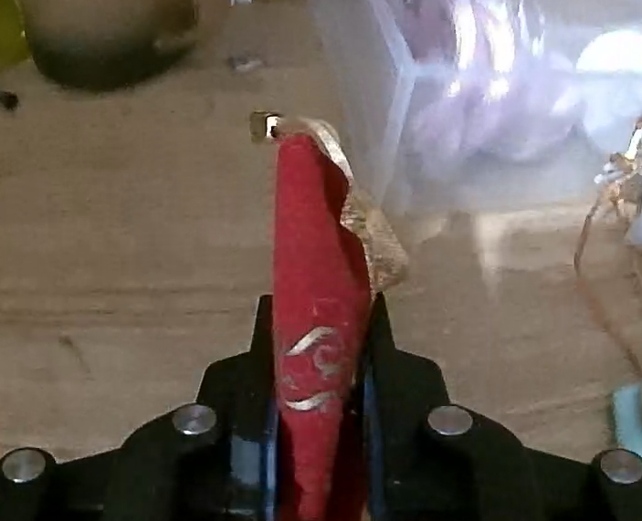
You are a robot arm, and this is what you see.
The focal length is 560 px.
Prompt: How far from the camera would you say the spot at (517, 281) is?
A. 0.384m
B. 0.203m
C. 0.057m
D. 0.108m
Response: B.

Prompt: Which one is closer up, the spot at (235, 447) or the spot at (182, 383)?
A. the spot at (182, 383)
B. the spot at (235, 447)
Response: B.

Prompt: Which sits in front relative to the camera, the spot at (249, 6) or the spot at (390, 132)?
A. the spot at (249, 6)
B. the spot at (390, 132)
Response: B.

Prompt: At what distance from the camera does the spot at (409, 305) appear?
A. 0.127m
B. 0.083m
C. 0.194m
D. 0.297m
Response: C.

